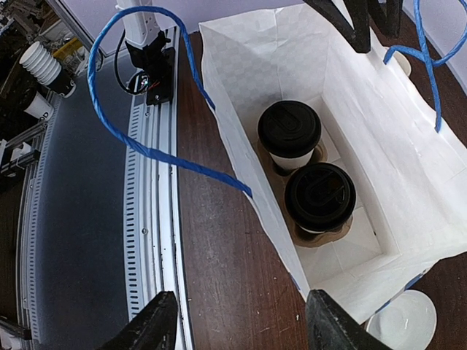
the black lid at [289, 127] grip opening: 85 millimeters.
